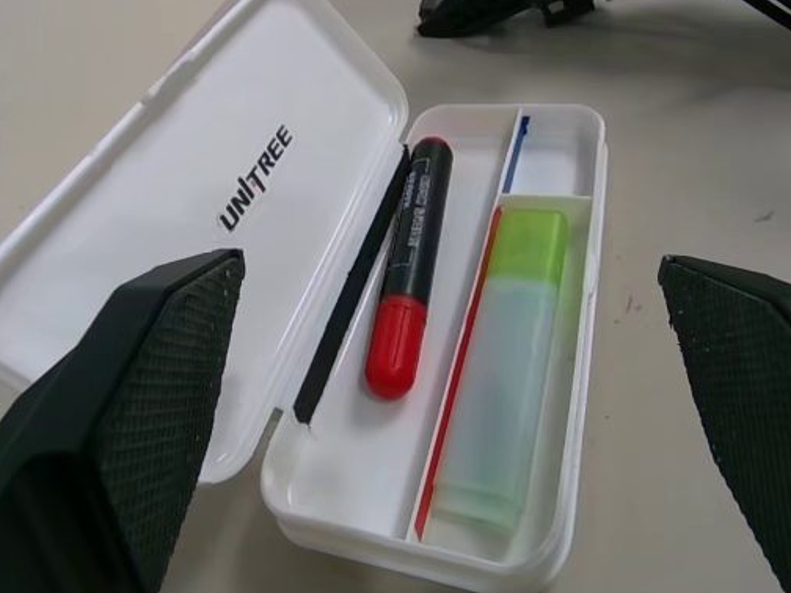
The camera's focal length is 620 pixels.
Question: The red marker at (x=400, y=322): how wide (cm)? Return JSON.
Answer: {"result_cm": 1.5}

